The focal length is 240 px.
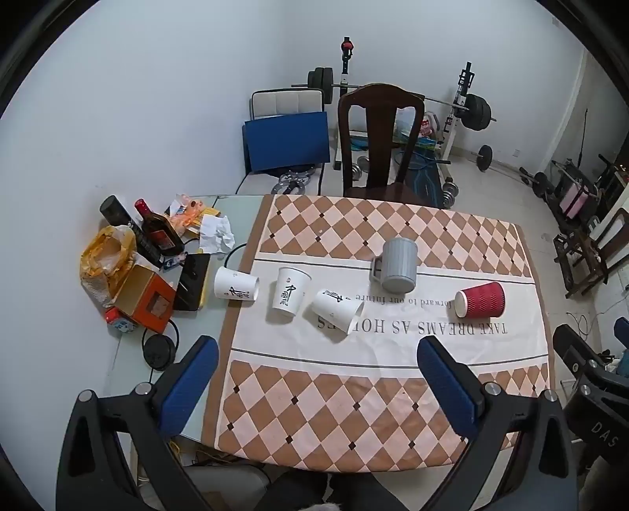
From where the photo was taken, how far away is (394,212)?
25.88 inches

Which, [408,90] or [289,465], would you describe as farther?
[408,90]

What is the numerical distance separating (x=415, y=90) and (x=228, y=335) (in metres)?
2.336

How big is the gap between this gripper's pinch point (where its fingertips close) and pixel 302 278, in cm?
36.1

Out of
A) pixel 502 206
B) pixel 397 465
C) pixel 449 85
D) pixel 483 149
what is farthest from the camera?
pixel 483 149

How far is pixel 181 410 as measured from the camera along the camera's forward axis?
0.234 feet

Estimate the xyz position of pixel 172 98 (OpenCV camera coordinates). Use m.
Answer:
(-0.444, -0.517, 0.504)

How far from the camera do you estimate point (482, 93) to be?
55.90 inches

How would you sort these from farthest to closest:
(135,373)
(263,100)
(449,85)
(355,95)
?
1. (449,85)
2. (263,100)
3. (355,95)
4. (135,373)

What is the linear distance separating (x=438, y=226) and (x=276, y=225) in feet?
1.507

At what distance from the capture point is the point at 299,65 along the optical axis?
60.56 inches

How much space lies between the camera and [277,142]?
1151 millimetres

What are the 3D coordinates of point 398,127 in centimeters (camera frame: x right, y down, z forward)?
(70.2, -118.8, 174.1)

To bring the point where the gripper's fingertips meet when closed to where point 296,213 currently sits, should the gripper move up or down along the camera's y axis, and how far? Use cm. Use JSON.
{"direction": "up", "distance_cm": 18.3}

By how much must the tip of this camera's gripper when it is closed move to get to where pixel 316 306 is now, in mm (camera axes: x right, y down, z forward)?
(0, 45, 343)

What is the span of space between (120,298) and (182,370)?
0.494m

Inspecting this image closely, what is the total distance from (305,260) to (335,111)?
2.015 metres

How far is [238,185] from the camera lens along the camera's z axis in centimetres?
119.0

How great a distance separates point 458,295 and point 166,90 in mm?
966

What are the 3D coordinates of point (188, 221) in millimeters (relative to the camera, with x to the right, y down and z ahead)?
(-375, -131, 627)

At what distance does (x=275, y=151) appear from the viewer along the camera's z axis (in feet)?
3.856

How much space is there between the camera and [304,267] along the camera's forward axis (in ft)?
1.874

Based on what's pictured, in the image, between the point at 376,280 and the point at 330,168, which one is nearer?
the point at 376,280

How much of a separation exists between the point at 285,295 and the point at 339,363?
17.4 centimetres

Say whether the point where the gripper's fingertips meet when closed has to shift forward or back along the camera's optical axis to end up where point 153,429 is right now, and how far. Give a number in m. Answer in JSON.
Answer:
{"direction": "back", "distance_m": 0.082}

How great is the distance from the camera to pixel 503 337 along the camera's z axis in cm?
44.9

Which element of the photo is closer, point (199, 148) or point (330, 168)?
point (199, 148)
